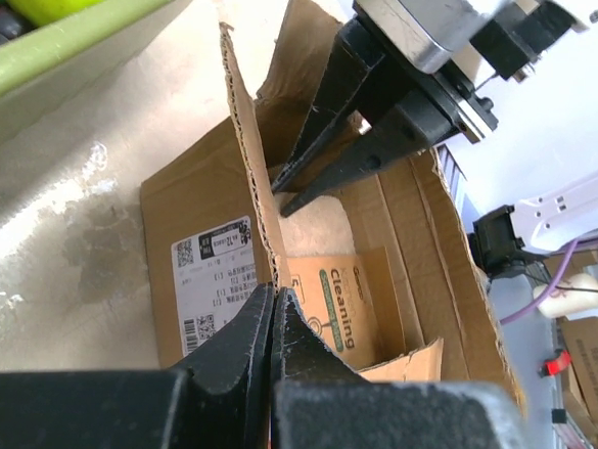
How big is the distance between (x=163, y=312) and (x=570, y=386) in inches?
44.95

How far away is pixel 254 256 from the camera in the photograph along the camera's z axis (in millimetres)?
173

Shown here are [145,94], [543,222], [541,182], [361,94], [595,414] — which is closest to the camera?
[361,94]

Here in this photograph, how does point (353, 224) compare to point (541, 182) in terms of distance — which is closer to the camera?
point (353, 224)

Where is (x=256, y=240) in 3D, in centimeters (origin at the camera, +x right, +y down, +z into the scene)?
(-1.8, 0.7, 17.2)

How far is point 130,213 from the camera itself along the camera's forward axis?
0.958 ft

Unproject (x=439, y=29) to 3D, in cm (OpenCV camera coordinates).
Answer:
(4.6, -6.4, 13.0)

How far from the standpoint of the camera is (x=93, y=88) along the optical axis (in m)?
0.299

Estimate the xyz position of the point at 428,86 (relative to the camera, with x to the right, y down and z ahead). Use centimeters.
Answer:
(5.5, -5.9, 16.9)

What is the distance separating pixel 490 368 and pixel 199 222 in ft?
0.595

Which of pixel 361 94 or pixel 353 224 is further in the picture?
pixel 353 224

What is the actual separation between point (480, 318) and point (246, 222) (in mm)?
148

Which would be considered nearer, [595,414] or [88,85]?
[88,85]

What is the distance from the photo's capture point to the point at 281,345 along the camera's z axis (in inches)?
3.53

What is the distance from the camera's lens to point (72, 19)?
4.48 inches

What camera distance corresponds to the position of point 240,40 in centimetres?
44.6

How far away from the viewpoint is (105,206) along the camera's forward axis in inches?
11.02

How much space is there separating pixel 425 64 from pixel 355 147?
0.067 m

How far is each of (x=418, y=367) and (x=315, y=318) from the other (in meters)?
0.065

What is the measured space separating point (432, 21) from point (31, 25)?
0.616 feet

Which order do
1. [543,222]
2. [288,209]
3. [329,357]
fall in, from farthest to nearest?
[543,222] → [288,209] → [329,357]

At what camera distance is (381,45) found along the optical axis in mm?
168

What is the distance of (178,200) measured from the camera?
0.761 ft
